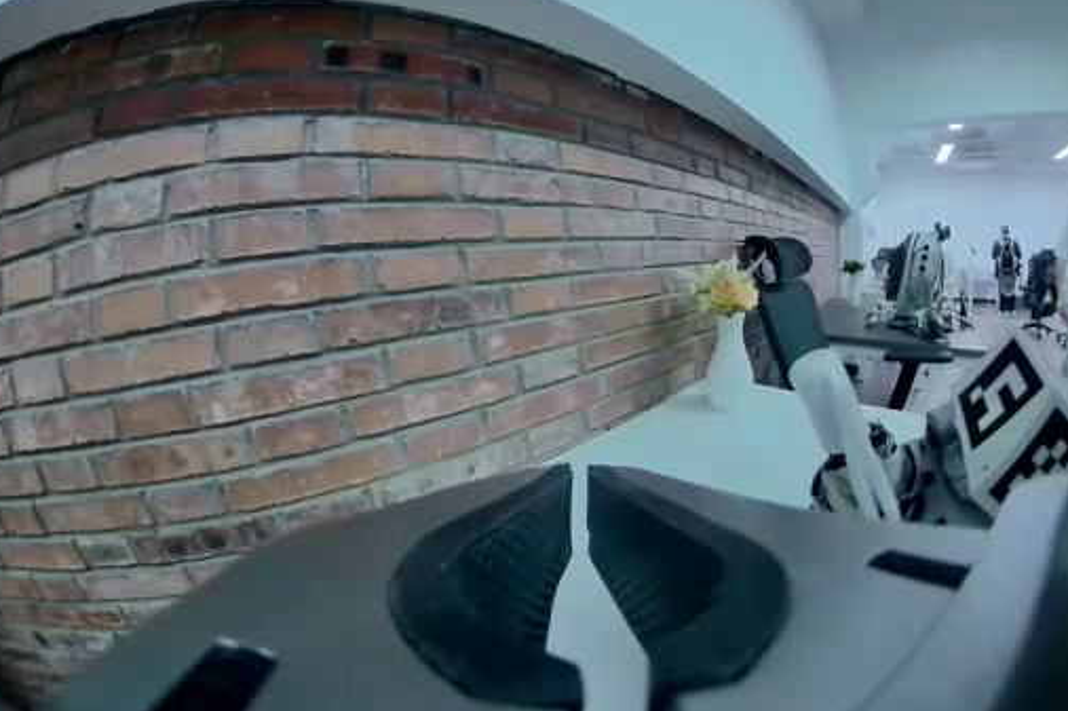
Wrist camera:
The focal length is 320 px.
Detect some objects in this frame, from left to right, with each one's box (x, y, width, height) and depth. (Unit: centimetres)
yellow flower bouquet: [692, 262, 66, 57], 56.0 cm
white flower vase: [705, 314, 49, 97], 61.6 cm
black office chair: [743, 236, 209, 173], 82.1 cm

